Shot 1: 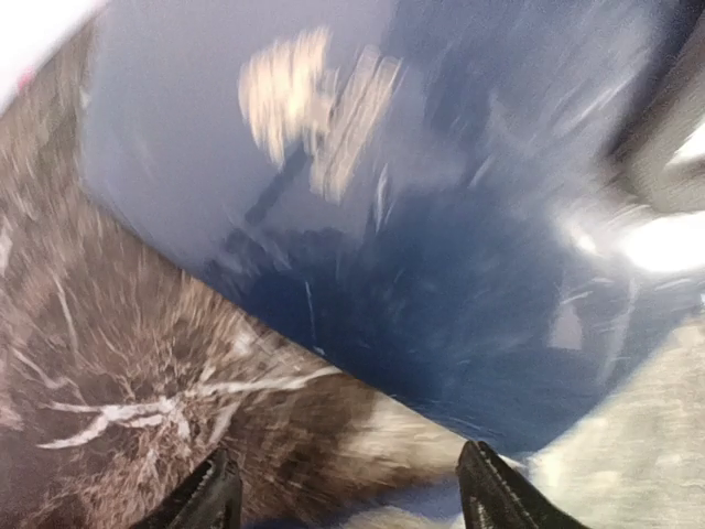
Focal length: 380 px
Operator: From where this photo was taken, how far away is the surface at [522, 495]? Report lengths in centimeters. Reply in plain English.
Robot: Judging by eye, the surface at [522, 495] is 6.2 cm from the camera.
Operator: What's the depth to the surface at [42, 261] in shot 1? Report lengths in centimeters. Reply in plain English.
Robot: The camera sees the surface at [42, 261] in shot 1 at a depth of 14.1 cm.
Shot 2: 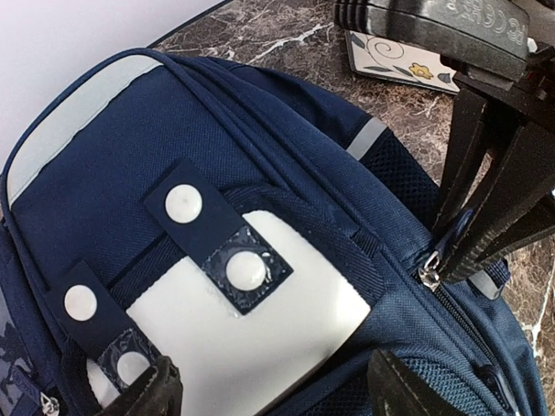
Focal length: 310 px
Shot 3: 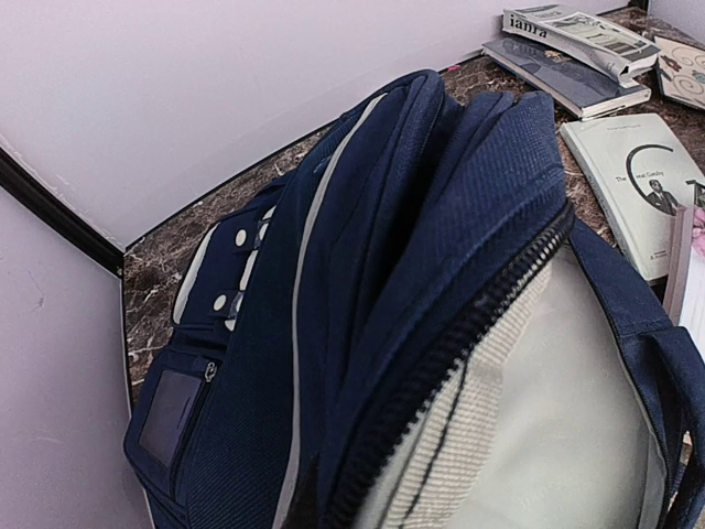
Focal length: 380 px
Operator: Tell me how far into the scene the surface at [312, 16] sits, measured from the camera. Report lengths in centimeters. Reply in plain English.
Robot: The distance from the camera to the surface at [312, 16] is 41.3 cm.
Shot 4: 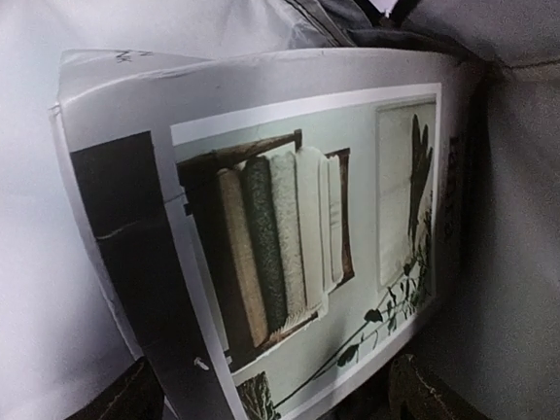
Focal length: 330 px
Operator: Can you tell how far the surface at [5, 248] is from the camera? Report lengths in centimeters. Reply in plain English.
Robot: From where the picture was taken, the surface at [5, 248] is about 11.9 cm away.
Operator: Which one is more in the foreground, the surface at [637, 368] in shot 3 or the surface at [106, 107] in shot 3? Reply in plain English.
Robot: For the surface at [637, 368] in shot 3 versus the surface at [106, 107] in shot 3, closer to the camera is the surface at [637, 368] in shot 3.
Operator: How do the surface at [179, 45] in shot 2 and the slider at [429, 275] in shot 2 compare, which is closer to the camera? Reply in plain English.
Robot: Looking at the surface at [179, 45] in shot 2 and the slider at [429, 275] in shot 2, what sits nearer the lens is the slider at [429, 275] in shot 2.
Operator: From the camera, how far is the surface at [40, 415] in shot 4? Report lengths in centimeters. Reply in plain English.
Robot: Measured from the camera, the surface at [40, 415] in shot 4 is 12.2 cm away.
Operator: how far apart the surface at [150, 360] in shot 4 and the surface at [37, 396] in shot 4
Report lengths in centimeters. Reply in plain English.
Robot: A straight line from the surface at [150, 360] in shot 4 to the surface at [37, 396] in shot 4 would be 10.9 cm long.
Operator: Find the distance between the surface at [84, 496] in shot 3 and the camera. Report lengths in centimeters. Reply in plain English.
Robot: Relative to the camera, the surface at [84, 496] in shot 3 sits at a depth of 27.5 cm.
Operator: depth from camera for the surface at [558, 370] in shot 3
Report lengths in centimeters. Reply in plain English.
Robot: Looking through the camera, the surface at [558, 370] in shot 3 is about 21.4 cm away.
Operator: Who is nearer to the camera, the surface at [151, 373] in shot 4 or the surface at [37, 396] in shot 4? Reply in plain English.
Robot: Between the surface at [151, 373] in shot 4 and the surface at [37, 396] in shot 4, the one that comes first in depth is the surface at [151, 373] in shot 4.
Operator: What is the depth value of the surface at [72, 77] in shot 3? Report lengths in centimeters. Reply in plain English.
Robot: The camera is separated from the surface at [72, 77] in shot 3 by 33.9 cm.
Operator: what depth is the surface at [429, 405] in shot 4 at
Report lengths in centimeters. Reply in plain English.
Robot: The depth of the surface at [429, 405] in shot 4 is 6.9 cm.
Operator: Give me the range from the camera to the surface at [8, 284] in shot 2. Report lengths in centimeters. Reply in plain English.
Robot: Judging by eye, the surface at [8, 284] in shot 2 is 11.4 cm from the camera.
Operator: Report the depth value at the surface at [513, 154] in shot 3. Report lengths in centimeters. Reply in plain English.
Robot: Judging by eye, the surface at [513, 154] in shot 3 is 7.7 cm from the camera.
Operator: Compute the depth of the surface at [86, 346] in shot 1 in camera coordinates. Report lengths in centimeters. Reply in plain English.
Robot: The range from the camera to the surface at [86, 346] in shot 1 is 13.4 cm.
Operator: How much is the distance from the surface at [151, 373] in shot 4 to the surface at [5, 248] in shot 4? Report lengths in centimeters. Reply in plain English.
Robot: The distance from the surface at [151, 373] in shot 4 to the surface at [5, 248] in shot 4 is 10.1 cm.
